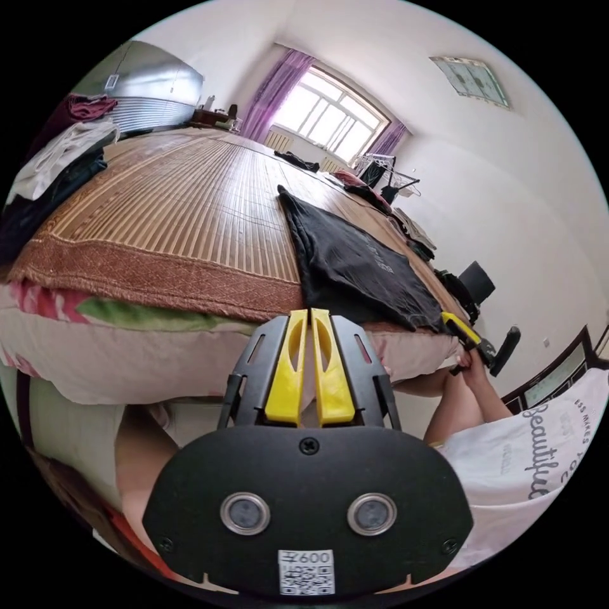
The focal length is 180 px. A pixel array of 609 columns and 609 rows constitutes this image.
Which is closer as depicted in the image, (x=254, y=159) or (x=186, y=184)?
(x=186, y=184)

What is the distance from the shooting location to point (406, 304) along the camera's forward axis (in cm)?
48.7

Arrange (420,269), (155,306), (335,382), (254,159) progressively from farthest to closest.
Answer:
1. (420,269)
2. (254,159)
3. (155,306)
4. (335,382)

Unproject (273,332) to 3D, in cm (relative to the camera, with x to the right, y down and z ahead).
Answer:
(-2.1, 1.2, 9.9)

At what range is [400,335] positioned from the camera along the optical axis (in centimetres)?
38.6

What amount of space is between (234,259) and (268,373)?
212 mm

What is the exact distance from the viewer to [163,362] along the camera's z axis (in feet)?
0.50

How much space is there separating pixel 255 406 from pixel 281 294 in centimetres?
19.8

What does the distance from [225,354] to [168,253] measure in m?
0.15

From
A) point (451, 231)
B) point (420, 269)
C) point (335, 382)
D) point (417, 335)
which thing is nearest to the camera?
point (335, 382)

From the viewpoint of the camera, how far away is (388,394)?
0.227 feet

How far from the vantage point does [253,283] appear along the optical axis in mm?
232

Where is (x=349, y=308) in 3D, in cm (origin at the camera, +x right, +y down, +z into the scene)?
(6.7, -0.5, 30.0)

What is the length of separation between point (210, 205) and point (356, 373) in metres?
0.38

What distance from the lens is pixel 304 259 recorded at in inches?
12.49

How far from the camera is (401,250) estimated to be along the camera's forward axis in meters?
1.04

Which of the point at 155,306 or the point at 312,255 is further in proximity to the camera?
the point at 312,255

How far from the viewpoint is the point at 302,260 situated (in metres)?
0.31

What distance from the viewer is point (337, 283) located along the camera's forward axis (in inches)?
11.82

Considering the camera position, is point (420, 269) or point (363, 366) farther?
point (420, 269)

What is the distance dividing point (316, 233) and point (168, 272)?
0.35m

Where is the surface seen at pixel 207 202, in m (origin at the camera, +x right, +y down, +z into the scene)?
(-0.202, -0.216, 0.284)

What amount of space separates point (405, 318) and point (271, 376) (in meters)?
0.40
